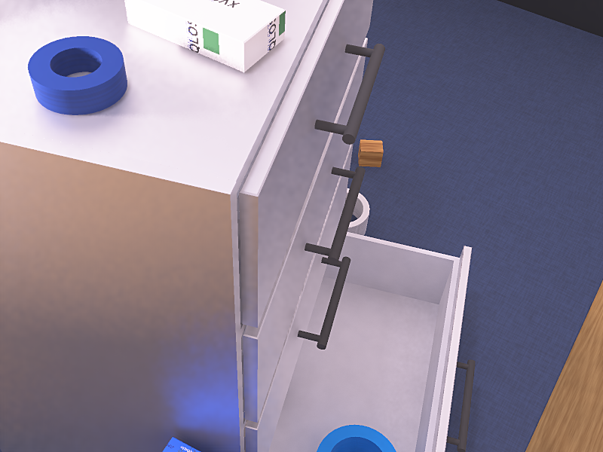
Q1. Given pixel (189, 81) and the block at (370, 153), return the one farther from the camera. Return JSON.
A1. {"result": "block at (370, 153)"}

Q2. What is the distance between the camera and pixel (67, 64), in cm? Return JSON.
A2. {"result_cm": 45.2}

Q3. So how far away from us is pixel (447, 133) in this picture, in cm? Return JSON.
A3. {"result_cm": 142.8}

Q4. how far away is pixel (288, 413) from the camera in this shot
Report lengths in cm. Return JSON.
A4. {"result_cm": 97.8}

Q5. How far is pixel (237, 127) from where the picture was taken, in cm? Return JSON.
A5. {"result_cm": 43.1}

